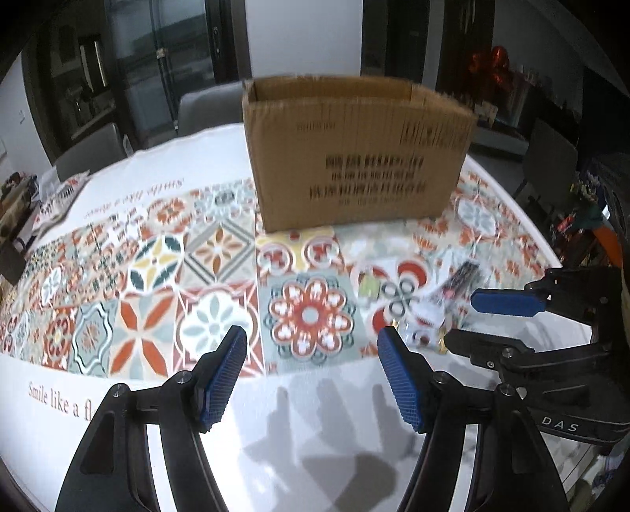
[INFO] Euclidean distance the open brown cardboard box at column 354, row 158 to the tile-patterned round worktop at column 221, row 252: 17 centimeters
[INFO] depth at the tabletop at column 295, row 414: 16 centimeters
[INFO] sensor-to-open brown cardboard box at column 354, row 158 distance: 20 centimeters
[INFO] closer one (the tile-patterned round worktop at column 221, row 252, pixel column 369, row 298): Pixel column 369, row 298
